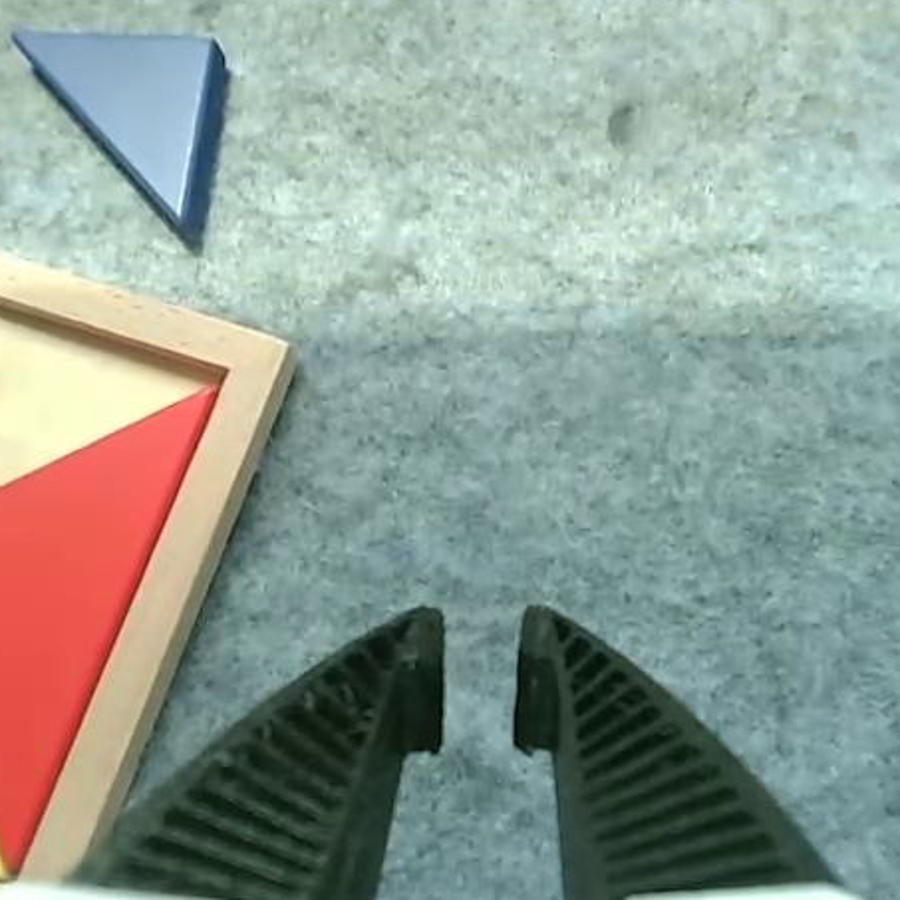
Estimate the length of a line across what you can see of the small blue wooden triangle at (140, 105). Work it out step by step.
Physical span: about 3.4 cm
Edges: (99, 143), (213, 41)
Span in the image = sqrt((213 - 99)^2 + (143 - 41)^2) = 153 px
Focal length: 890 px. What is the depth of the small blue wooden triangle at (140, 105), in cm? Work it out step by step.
Depth = focal length * physical span / span in the image = 890 * 3.4 / 153 = 19.8 cm
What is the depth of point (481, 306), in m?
0.191
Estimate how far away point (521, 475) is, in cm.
18.1
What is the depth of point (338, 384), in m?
0.187
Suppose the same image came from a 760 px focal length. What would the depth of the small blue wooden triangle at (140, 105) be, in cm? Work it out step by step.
Depth = focal length * physical span / span in the image = 760 * 3.4 / 153 = 16.9 cm
